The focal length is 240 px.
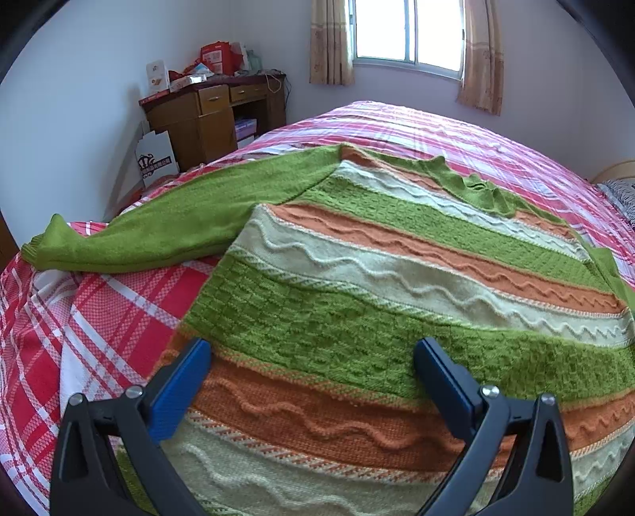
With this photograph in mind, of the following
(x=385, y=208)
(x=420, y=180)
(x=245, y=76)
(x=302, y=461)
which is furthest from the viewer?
(x=245, y=76)

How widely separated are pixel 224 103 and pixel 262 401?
162.9cm

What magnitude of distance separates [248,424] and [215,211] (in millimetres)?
145

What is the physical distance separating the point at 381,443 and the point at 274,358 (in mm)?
57

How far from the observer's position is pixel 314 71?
1459 millimetres

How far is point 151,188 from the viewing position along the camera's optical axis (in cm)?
123.1

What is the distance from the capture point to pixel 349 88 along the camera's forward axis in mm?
1541

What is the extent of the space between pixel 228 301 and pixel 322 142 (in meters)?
0.28

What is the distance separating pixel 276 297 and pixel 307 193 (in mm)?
95

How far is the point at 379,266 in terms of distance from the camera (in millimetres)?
129

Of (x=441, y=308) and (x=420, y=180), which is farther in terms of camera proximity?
(x=420, y=180)

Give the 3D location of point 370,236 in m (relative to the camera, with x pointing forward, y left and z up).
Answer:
(0.152, -0.039, 0.022)

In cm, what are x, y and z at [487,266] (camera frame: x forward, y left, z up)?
(13.7, -12.4, 0.3)

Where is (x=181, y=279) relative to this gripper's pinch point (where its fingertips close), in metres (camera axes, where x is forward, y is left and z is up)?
(0.002, 0.077, 0.029)

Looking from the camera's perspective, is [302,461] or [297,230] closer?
[302,461]

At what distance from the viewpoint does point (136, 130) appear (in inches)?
43.69

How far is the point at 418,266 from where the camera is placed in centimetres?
13.1

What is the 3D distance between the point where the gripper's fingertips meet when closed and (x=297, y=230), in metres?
0.06

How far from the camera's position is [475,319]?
10.6 centimetres

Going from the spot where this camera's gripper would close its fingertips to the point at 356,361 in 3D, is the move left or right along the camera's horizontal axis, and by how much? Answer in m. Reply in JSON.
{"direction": "right", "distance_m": 0.020}

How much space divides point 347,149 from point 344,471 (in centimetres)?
26.7

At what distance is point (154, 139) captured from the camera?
3.792 ft

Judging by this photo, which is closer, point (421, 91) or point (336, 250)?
point (336, 250)

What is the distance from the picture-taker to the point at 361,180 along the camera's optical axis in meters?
0.20

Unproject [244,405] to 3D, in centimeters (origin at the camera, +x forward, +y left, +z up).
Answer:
(8.4, 2.6, -5.4)

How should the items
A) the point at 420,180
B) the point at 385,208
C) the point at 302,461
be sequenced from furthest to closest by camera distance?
the point at 420,180
the point at 385,208
the point at 302,461

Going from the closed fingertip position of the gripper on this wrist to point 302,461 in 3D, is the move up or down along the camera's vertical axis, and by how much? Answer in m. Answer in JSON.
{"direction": "down", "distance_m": 0.035}
